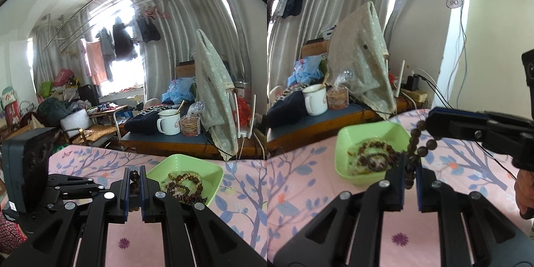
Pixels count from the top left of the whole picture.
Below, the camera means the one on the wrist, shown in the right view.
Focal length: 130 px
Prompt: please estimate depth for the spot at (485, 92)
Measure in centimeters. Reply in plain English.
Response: The distance between the lens and the spot at (485, 92) is 45.0 centimeters.

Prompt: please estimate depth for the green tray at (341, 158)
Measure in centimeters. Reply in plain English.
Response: The distance between the lens and the green tray at (341, 158) is 24.3 centimeters.

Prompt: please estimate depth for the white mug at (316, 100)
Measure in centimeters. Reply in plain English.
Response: The distance between the lens and the white mug at (316, 100) is 32.4 centimeters.

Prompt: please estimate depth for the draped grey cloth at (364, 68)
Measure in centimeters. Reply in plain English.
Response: The distance between the lens and the draped grey cloth at (364, 68) is 36.2 centimeters.

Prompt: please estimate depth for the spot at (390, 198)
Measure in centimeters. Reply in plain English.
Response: The distance between the lens and the spot at (390, 198) is 7.1 centimeters.

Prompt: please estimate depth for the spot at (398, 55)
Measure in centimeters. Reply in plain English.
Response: The distance between the lens and the spot at (398, 55) is 61.7 centimeters.

